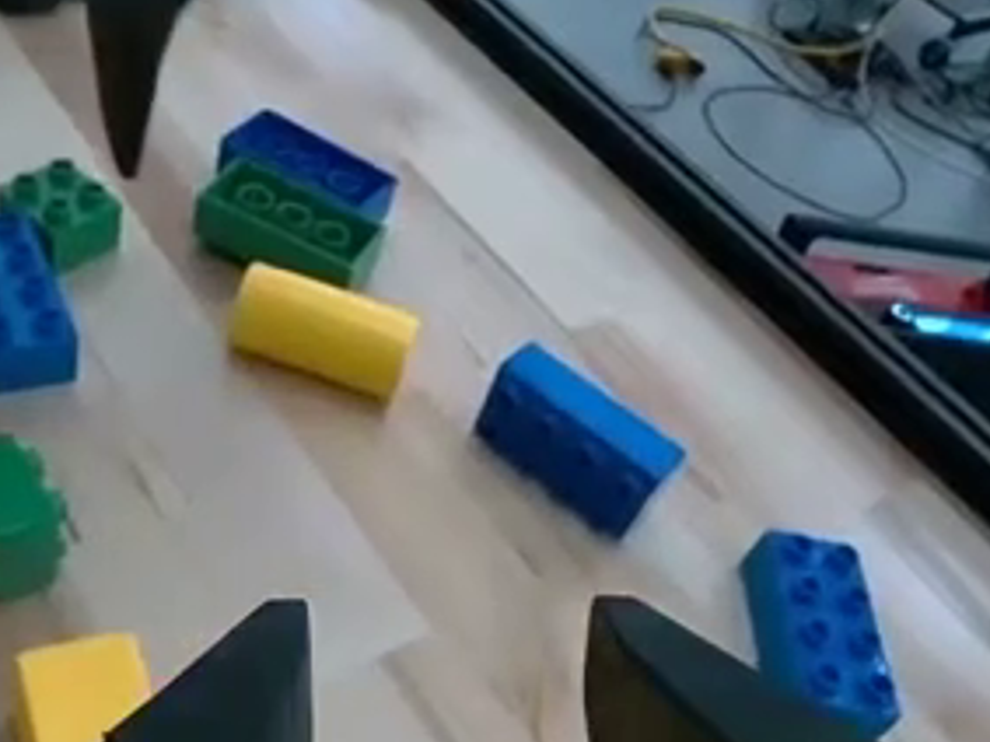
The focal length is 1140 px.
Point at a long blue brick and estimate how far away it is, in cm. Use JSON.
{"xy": [274, 141], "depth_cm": 44.8}
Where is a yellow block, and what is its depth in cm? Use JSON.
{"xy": [313, 327], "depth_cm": 38.1}
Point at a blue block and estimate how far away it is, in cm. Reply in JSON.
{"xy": [554, 421], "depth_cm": 36.9}
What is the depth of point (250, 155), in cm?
43.9
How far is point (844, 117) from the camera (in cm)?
273.5
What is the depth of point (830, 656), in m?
0.340
